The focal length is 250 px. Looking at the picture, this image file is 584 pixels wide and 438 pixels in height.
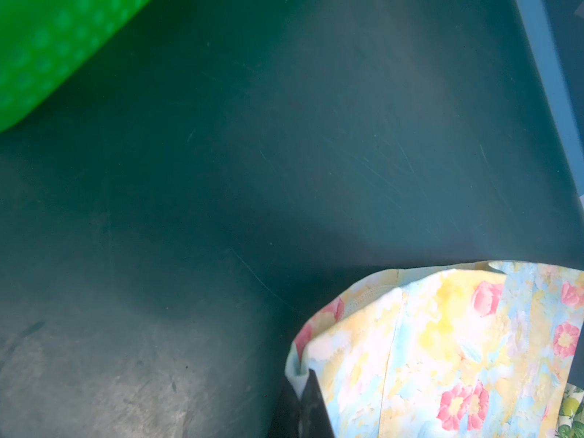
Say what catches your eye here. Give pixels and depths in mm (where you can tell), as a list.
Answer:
- cloth [445, 341]: 199 mm
- cream lemon skirt [581, 417]
- green perforated basket [8, 64]

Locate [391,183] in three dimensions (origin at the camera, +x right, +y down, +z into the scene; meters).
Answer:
(0.076, -0.024, 0.184)

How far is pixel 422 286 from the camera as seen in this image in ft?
0.596

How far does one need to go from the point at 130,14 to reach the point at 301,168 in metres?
0.101

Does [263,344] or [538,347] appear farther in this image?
[538,347]

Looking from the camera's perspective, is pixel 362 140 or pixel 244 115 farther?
pixel 362 140

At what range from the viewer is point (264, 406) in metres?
0.147

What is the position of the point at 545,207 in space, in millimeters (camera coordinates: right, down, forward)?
(310, -13, 291)

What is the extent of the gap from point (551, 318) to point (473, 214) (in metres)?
0.213

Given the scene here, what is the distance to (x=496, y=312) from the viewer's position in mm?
235

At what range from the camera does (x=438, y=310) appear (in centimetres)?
19.3

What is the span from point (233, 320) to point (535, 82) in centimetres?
37.3

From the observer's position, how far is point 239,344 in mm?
139

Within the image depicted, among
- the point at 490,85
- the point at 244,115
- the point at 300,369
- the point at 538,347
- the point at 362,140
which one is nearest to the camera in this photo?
the point at 300,369

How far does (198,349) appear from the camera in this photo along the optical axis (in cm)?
13.0

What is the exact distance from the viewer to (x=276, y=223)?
0.480 feet

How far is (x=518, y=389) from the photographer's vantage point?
0.270m

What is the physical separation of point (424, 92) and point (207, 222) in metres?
0.187
